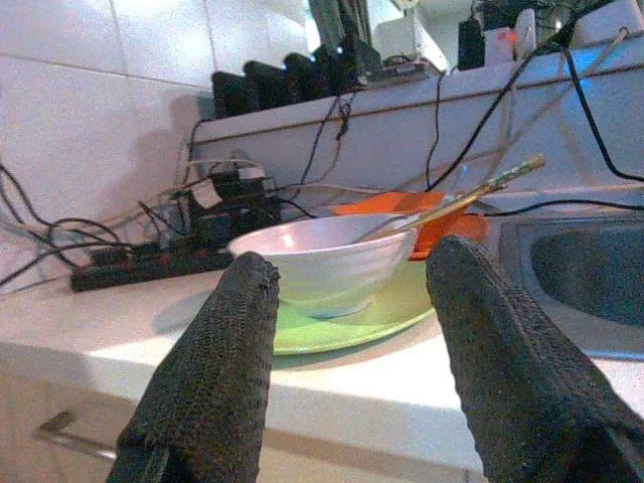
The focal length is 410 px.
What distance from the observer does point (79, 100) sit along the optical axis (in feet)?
2.290

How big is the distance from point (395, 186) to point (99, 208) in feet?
1.738

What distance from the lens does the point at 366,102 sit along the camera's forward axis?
2.285 feet

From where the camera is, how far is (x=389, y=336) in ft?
0.974

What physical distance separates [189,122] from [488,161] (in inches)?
25.09

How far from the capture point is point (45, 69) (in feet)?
2.136

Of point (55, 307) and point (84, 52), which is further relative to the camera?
point (84, 52)

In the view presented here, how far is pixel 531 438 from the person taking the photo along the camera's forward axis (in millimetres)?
60

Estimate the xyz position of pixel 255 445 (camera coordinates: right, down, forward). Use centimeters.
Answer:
(-1.3, 3.8, 7.6)

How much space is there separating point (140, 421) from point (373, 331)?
0.244 meters

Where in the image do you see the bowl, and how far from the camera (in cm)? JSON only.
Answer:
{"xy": [322, 262], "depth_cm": 28.7}

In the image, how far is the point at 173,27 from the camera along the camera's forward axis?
0.874m

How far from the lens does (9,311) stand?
507mm

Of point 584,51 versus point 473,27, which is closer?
point 584,51

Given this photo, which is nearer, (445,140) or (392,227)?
(392,227)

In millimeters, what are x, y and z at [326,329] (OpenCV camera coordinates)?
(1, 66, 312)

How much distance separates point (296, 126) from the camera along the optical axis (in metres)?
0.782

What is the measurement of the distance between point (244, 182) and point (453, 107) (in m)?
0.389
